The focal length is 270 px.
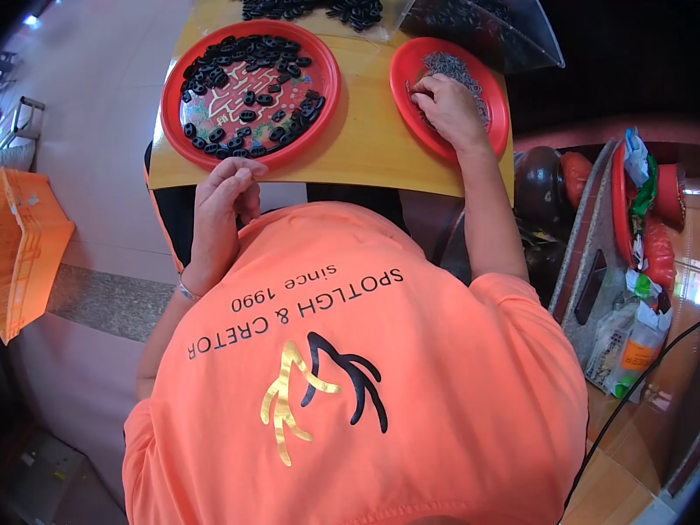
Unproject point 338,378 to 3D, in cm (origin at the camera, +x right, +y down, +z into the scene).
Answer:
(-0.7, 7.0, 15.1)

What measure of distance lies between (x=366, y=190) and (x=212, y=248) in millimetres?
278

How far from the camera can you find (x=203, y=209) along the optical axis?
22.1 cm

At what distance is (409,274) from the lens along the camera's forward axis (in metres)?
0.204

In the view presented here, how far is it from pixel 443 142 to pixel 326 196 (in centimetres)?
22.3

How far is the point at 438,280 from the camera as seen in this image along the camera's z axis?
7.98 inches

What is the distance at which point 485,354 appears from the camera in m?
0.153

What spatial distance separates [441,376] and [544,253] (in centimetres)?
111.6

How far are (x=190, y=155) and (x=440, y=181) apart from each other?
1.167 ft

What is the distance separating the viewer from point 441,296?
7.46 inches

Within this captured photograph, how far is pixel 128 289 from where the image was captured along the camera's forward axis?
0.760m

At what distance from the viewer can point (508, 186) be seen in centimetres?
42.1

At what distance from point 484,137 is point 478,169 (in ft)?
0.153

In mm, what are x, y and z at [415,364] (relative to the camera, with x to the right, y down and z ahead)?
(41, 63, 155)

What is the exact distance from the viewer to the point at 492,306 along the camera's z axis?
0.611 ft

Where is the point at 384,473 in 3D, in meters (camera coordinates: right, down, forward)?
(0.020, 0.116, 0.114)

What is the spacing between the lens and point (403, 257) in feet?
0.727
